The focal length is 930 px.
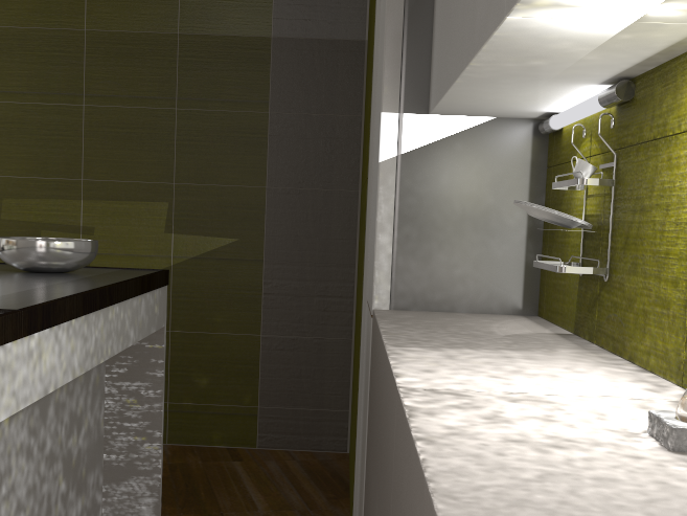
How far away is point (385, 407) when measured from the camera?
1.70m

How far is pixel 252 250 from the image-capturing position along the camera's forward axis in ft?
17.2

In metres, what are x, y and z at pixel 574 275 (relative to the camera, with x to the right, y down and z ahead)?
(0.55, 0.04, 2.22)

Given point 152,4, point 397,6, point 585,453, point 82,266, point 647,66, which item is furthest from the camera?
point 152,4

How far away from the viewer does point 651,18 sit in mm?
1330

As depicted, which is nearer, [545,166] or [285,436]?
[545,166]

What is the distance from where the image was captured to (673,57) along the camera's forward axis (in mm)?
1613

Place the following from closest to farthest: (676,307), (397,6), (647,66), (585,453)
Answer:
1. (585,453)
2. (676,307)
3. (647,66)
4. (397,6)

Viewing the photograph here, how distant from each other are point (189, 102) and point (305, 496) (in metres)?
2.27

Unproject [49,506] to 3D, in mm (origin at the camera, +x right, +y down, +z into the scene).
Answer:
(-848, 715, 2628)

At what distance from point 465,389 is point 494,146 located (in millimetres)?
1329

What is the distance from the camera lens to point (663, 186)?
5.37 feet

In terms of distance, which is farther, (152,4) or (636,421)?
(152,4)

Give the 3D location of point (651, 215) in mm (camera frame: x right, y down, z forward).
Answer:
(555, -76, 1688)

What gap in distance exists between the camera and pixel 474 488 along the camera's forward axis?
2.84 ft

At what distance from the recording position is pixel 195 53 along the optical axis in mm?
5201

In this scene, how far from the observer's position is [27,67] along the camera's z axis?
17.1 ft

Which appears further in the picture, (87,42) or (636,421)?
(87,42)

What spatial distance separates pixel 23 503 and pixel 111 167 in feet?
10.1

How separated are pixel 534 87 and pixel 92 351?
4.00 feet

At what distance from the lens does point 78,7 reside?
17.0 feet

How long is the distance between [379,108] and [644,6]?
5.05 feet

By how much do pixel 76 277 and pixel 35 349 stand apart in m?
0.89
